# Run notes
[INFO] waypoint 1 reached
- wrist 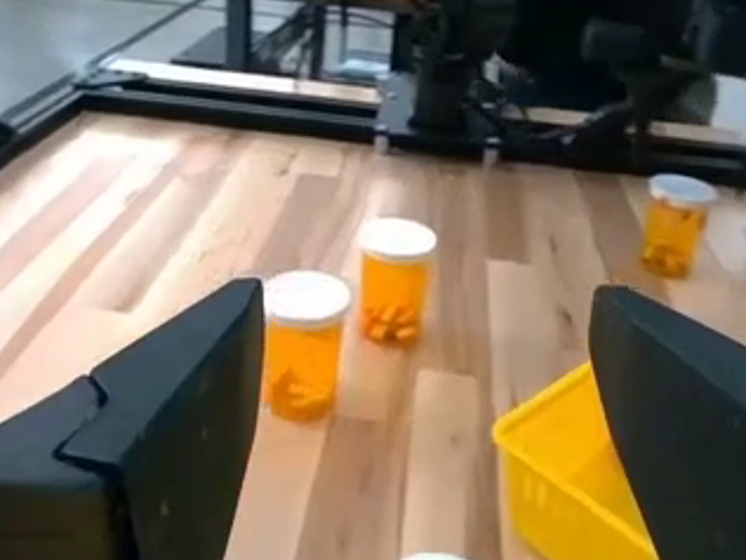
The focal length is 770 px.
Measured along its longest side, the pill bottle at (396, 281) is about 77 mm.
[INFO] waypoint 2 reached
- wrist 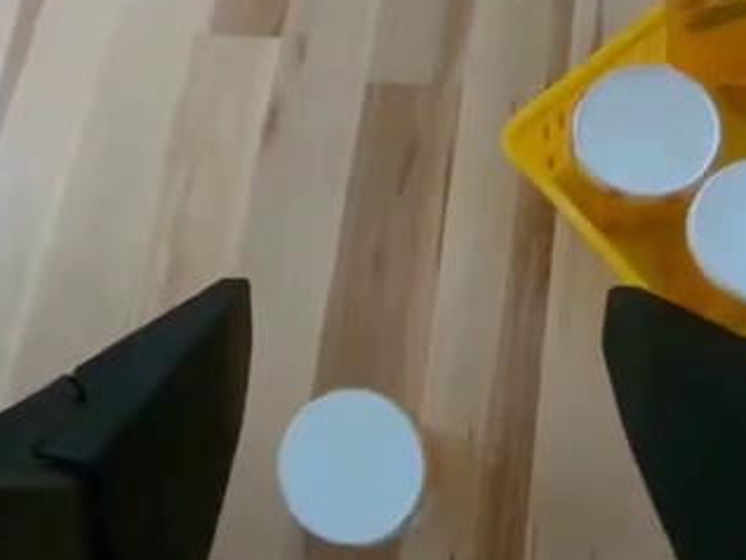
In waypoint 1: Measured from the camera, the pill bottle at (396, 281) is 446 mm away.
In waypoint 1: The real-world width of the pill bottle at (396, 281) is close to 42 mm.
